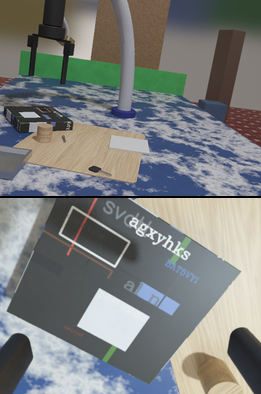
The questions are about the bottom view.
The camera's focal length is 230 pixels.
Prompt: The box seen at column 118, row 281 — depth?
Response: Close to 208 millimeters.

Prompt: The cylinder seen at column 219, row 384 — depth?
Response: Close to 231 millimeters.

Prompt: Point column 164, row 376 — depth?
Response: Close to 277 millimeters.

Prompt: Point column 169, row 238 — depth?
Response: Close to 195 millimeters.

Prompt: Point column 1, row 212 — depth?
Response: Close to 214 millimeters.

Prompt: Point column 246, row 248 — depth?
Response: Close to 223 millimeters.

